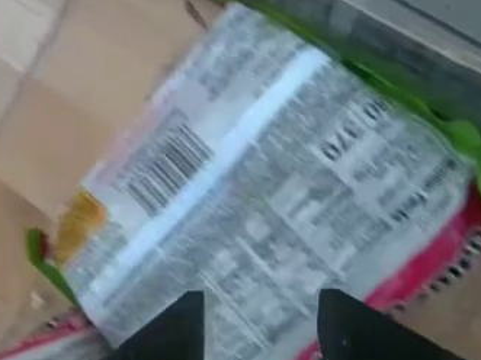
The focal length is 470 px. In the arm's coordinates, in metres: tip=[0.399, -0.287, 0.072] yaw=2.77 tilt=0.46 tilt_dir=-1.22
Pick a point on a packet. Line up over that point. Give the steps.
Packet: at (281, 189)
Where the gripper would land: (298, 275)
Gap right in the image ≈ -0.002 m
Gap up in the image ≈ 0.029 m
Image right, in the arm's axes = (cos(yaw), sin(yaw)) = (cos(2.77), sin(2.77)) = (-0.932, 0.363)
Image up, in the arm's axes = (-sin(yaw), cos(yaw)) = (-0.363, -0.932)
Move = gap right · image right + gap up · image up = -0.002 · (-0.932, 0.363) + 0.029 · (-0.363, -0.932) = (-0.009, -0.028) m
Goal = tip + move = (0.399, -0.287) + (-0.009, -0.028) = (0.390, -0.315) m
Distance to move = √((-0.009)² + (-0.028)²) = 0.029 m
Already lined up (within 0.02 m)? 0.029 ≥ 0.02, so no
